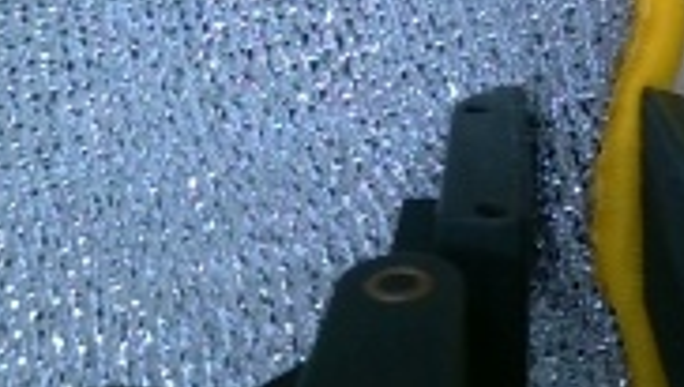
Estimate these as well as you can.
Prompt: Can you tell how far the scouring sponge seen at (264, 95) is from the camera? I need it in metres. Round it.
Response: 0.10m

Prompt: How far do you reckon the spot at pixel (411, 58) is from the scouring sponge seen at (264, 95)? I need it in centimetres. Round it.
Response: 2cm

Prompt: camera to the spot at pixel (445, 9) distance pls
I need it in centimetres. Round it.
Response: 10cm

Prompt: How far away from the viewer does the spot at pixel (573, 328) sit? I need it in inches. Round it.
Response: 3in

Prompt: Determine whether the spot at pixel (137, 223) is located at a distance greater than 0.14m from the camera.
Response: no

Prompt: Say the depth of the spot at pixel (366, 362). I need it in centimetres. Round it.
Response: 6cm

